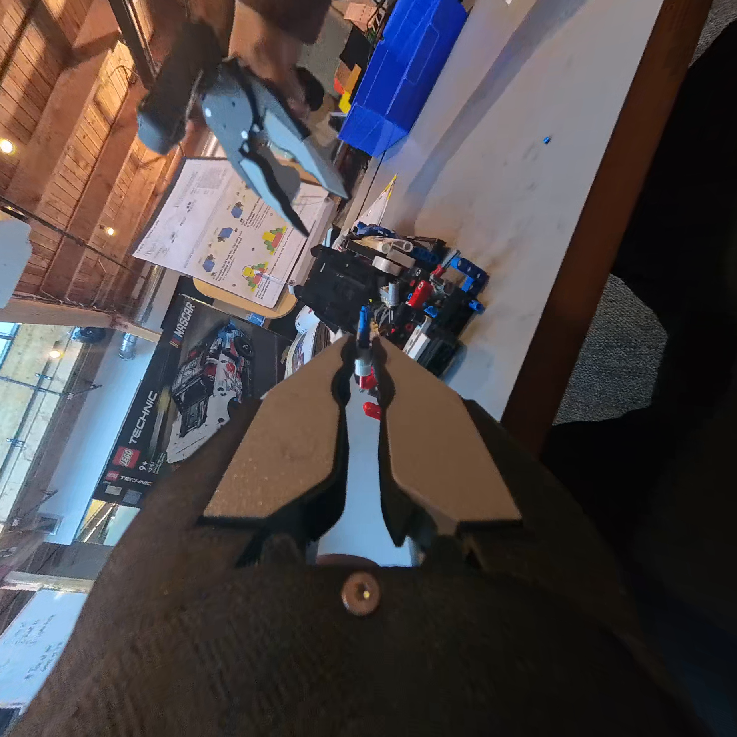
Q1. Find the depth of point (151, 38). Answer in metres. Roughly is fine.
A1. 4.53 m

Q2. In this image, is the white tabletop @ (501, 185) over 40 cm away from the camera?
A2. no

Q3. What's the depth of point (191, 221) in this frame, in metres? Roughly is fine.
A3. 0.72 m

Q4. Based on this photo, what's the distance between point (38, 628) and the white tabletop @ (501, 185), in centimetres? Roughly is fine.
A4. 383 cm

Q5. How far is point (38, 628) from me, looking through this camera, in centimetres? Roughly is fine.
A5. 231 cm

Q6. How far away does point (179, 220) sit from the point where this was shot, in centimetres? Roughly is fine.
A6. 74 cm

